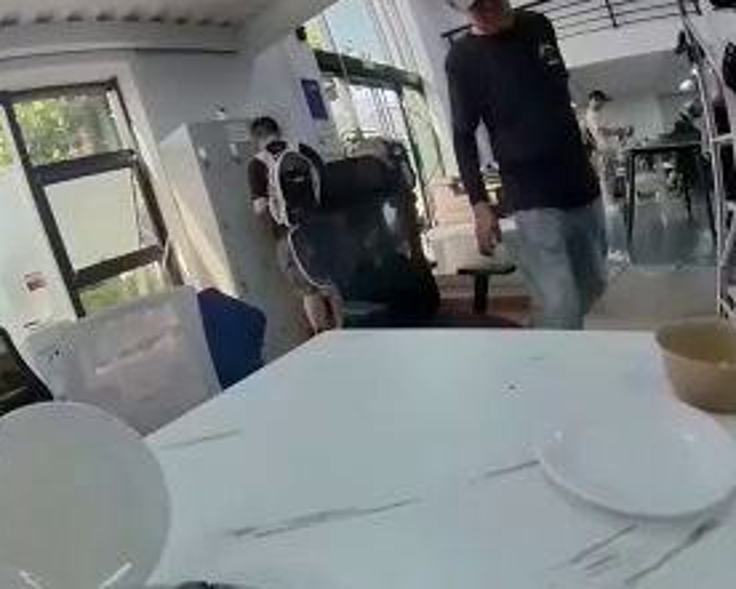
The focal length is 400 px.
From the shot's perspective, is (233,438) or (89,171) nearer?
(233,438)

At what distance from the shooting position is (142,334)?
0.943 metres

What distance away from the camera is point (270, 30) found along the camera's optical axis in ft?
11.121

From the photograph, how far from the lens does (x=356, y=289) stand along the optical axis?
1587 millimetres

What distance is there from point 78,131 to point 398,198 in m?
2.576

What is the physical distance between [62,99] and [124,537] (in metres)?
3.533

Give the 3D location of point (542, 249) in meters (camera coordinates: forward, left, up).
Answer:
(1.411, -0.577, 0.158)

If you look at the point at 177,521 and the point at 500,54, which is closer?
the point at 177,521

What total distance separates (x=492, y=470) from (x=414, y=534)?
8.7 cm

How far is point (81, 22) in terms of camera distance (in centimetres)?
225.3

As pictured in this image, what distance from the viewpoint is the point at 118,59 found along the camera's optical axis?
8.485 feet

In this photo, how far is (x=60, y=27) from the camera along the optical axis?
2.117m

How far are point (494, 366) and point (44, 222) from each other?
9.719 feet

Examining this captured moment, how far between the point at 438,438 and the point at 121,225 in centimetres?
320.3

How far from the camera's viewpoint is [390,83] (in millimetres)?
6010

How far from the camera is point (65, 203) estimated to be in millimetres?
2421

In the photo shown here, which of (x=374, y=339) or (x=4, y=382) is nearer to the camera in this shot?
(x=374, y=339)

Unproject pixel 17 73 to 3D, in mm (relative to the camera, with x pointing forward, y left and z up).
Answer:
(1967, 2151, 1693)

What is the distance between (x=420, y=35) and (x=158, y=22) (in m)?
4.642

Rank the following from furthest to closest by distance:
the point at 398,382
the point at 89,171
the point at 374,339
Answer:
the point at 89,171
the point at 374,339
the point at 398,382

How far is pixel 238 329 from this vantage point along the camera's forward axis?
1436mm

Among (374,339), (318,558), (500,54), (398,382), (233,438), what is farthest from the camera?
(500,54)

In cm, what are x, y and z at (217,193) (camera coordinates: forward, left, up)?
(268.5, 99.1, 73.6)
